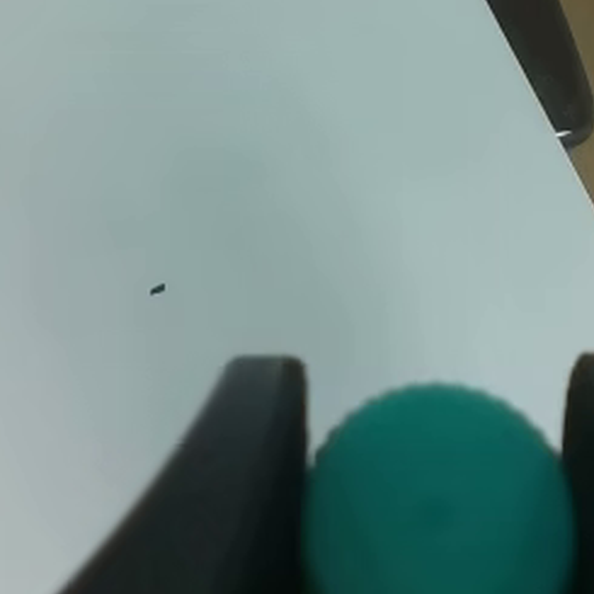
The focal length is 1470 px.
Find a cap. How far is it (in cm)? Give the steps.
Location: (440, 500)
Edge pixels: (304, 530), (573, 530)
Size in the image = 573 - 304 = 269 px
Actual size: about 1.9 cm
Depth = focal length * actual size / size in the image = 1470 * 1.9 / 269 = 10.4 cm
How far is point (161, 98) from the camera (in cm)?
44.7
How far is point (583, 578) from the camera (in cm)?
10.4
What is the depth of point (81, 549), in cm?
36.0
